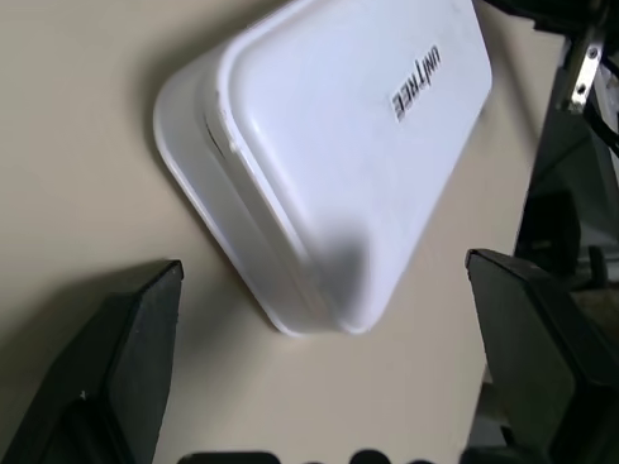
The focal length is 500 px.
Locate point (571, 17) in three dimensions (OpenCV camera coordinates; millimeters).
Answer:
(157, -129, 310)

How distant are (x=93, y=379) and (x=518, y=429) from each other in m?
0.076

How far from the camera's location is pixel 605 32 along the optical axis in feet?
0.995

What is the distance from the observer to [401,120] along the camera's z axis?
17.2 centimetres

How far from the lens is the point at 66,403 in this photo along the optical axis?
0.072 meters

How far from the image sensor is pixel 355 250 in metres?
0.143

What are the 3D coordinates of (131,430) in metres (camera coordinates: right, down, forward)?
(-0.030, 0.034, 0.082)

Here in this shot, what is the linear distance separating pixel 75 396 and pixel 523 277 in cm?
8.3

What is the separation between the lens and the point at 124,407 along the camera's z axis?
0.080 metres

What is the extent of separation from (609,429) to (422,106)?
0.135 metres

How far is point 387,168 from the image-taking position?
16.2cm

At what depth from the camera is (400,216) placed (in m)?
0.165

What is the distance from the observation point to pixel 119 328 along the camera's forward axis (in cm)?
8.6

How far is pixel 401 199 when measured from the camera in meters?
0.167

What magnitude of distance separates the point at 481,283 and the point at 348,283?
38 mm

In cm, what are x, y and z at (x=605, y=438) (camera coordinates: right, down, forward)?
(4.4, 3.1, 7.4)

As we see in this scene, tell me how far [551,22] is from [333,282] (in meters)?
0.268
